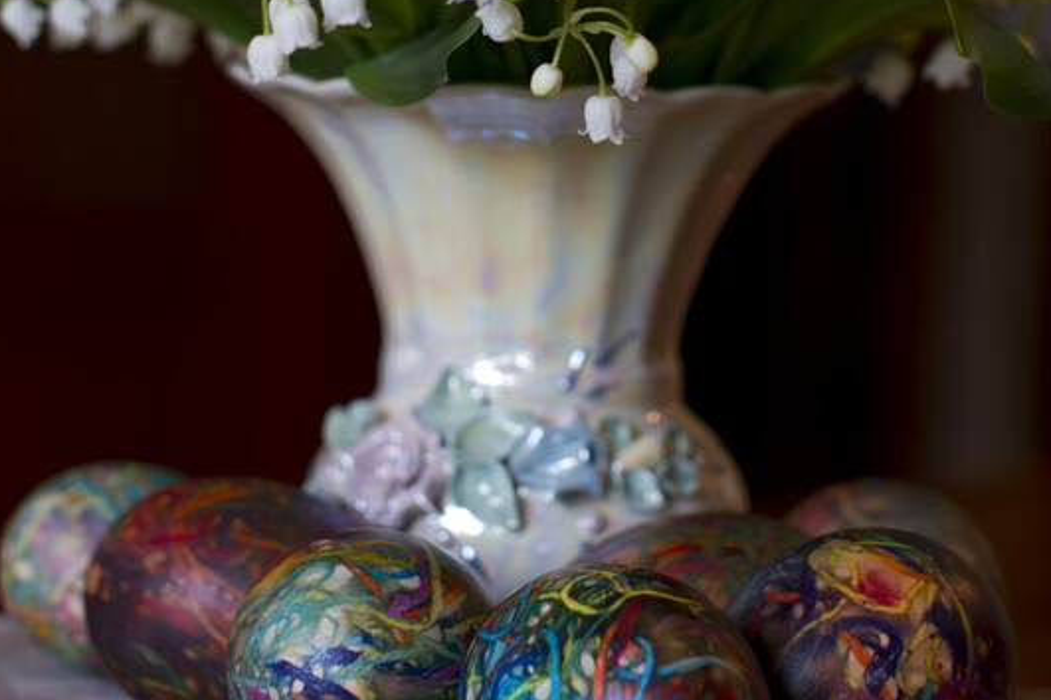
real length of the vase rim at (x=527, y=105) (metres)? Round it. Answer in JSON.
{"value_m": 0.10}
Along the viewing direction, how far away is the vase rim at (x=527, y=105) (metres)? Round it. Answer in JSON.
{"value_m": 0.46}
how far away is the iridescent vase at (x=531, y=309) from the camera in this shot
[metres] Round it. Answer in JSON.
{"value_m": 0.47}
